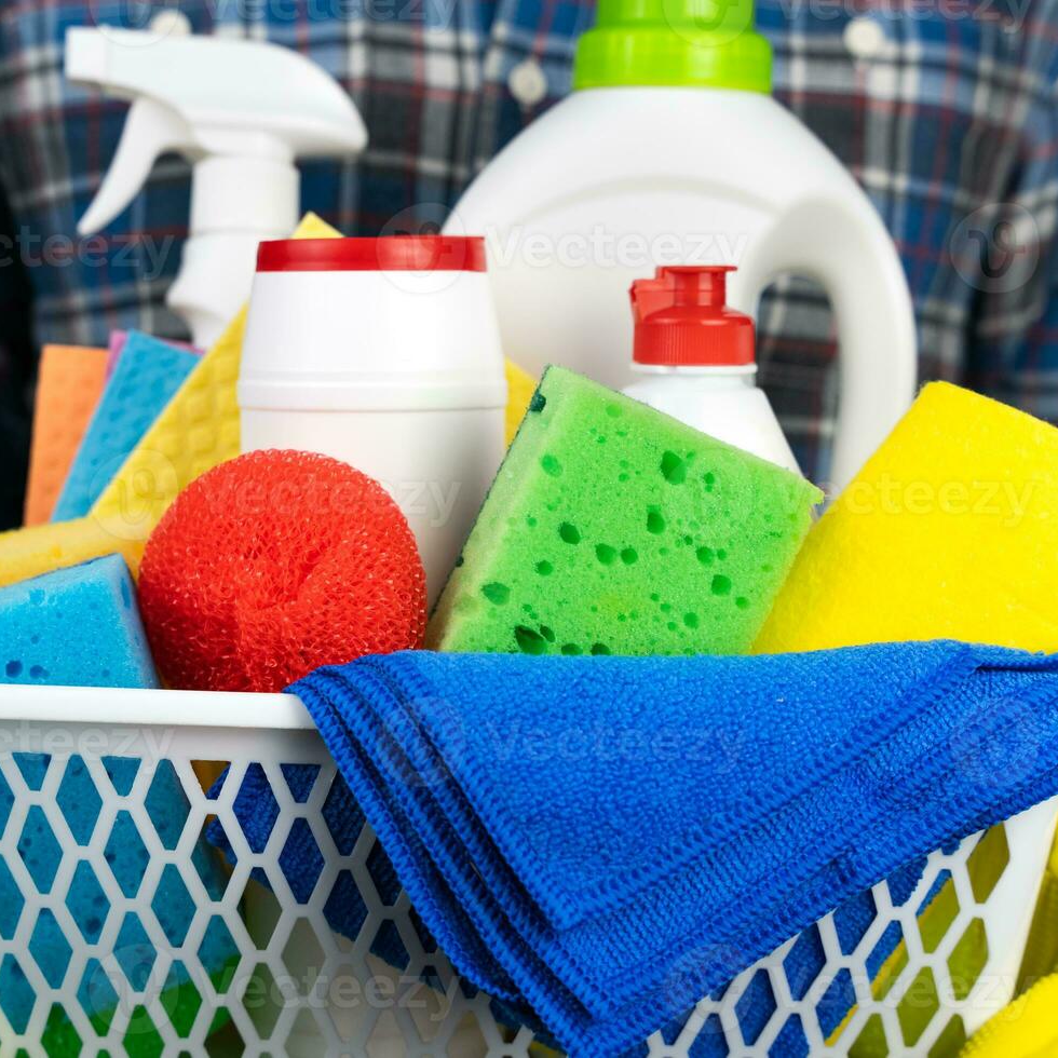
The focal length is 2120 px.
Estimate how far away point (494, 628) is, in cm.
56.7
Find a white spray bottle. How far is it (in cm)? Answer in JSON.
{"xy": [221, 143], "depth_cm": 74.2}
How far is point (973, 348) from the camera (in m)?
0.997
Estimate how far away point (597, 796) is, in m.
0.510
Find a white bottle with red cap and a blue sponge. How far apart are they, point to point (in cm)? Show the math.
White bottle with red cap: at (382, 370), depth ~ 61.0 cm
Blue sponge: at (23, 634), depth ~ 54.2 cm
Offset in the image plane ~ 11.5 cm
Depth offset = 61.0 - 54.2 = 6.8 cm
Total distance = sqrt(offset in the image plane**2 + depth offset**2) = sqrt(11.5**2 + 6.8**2) = 13.4 cm
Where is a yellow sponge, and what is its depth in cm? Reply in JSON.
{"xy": [980, 539], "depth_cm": 58.2}
